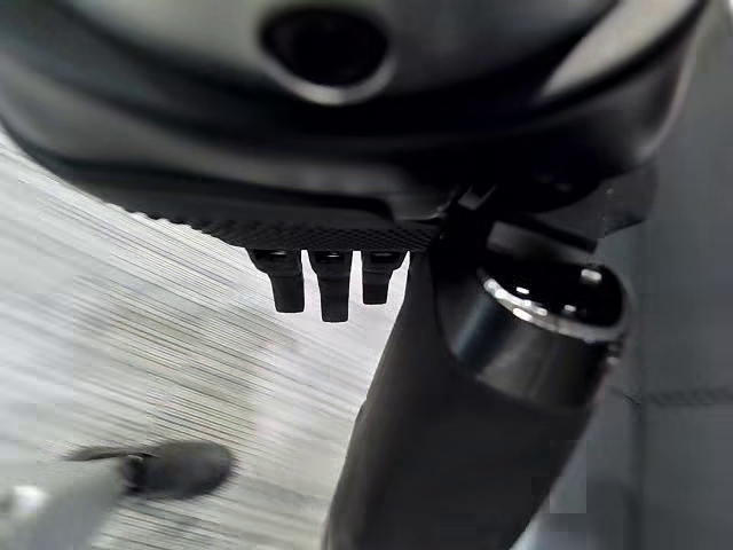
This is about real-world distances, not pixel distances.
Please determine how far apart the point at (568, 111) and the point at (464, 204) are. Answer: 23 mm
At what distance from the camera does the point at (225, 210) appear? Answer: 67 mm
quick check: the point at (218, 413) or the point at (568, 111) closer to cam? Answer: The point at (568, 111)
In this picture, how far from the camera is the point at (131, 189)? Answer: 60 mm
